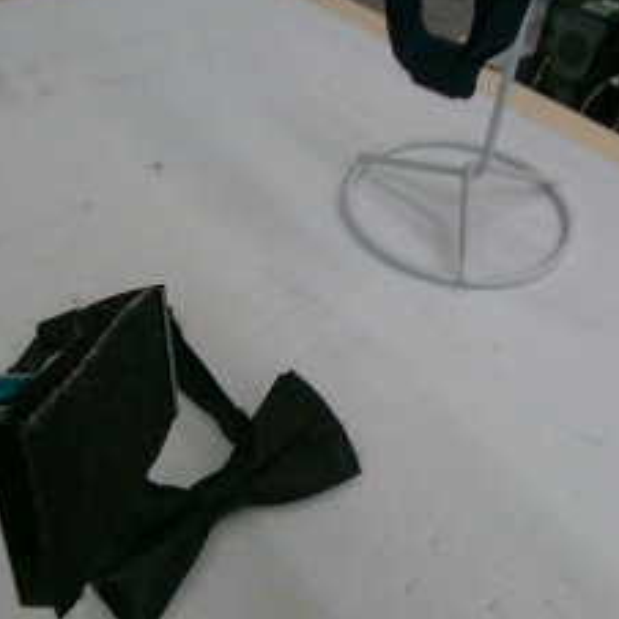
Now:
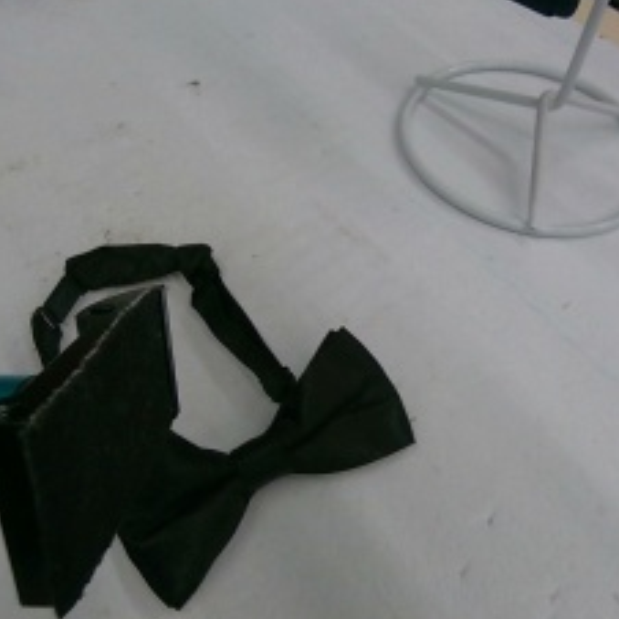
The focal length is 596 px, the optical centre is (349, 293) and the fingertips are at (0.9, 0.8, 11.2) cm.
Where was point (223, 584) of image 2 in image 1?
[185, 611]
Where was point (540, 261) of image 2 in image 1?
[472, 309]
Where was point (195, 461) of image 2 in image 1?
[158, 496]
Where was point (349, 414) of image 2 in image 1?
[300, 449]
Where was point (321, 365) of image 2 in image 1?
[273, 405]
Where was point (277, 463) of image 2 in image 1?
[234, 494]
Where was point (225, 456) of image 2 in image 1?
[185, 491]
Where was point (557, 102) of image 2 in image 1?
[479, 170]
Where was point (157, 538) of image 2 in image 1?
[121, 572]
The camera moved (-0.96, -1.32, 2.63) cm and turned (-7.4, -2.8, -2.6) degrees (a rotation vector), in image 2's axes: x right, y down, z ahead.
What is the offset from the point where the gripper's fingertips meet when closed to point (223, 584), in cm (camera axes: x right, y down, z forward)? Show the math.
Same point in image 1: (185, 611)
Lens distortion: small
Without the rotation = (185, 611) rotated by (7.4, 2.8, 2.6) degrees = (213, 508)
Shift in y = 508 - 584 = -76 px
Pixels from centre = 508 - 293 = 215 px
Depth = (focal length · move down - pixels from centre · move ahead) / shift = (596 · (-1.32) - 215 · 2.63) / (-76) = (-786.72 - 565.45) / (-76) = -1352.17 / (-76) = 17.8 cm
Right of the camera = (x - centre x) · depth / focal length = (223 - 349) · 17.8 / 596 = -3.8 cm
Down from the camera = (y - centre y) · depth / focal length = (584 - 293) · 17.8 / 596 = 8.7 cm
Offset = (right, down, depth) - fingertips = (-3.8, 8.7, 17.8) - (0.9, 0.8, 11.2) = (-4.7, 7.9, 6.6) cm
Would the fingertips close on that exact spot? no
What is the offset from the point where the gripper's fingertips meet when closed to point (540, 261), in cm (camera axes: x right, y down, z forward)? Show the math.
Same point in image 1: (472, 309)
Lens distortion: small
Without the rotation = (472, 309) rotated by (7.4, 2.8, 2.6) degrees = (504, 238)
Shift in x = 504 - 540 = -36 px
Pixels from centre = 504 - 349 = 155 px
Depth = (focal length · move right - pixels from centre · move ahead) / shift = (596 · (-0.96) - 155 · 2.63) / (-36) = (-572.16 - 407.65) / (-36) = -979.81 / (-36) = 27.2 cm
Right of the camera = (x - centre x) · depth / focal length = (540 - 349) · 27.2 / 596 = 8.7 cm
Down from the camera = (y - centre y) · depth / focal length = (261 - 293) · 27.2 / 596 = -1.5 cm
Offset = (right, down, depth) - fingertips = (8.7, -1.5, 27.2) - (0.9, 0.8, 11.2) = (7.8, -2.3, 16.0) cm
Would the fingertips close on that exact spot? no
